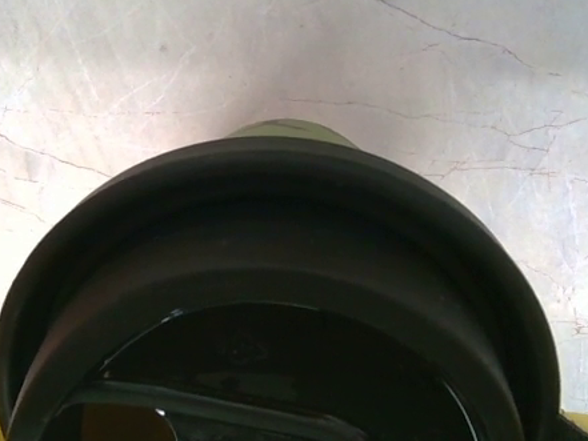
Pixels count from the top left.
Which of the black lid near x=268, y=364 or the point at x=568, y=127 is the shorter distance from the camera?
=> That would be the black lid near x=268, y=364.
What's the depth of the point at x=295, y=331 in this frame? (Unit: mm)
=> About 63 millimeters from the camera.
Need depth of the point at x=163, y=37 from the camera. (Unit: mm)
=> The point at x=163, y=37 sits about 165 millimeters away.
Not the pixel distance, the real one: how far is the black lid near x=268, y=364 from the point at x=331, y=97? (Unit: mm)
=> Roughly 122 millimeters.
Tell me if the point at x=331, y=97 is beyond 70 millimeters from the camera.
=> yes
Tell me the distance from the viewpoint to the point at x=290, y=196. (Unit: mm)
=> It's about 71 millimeters away.
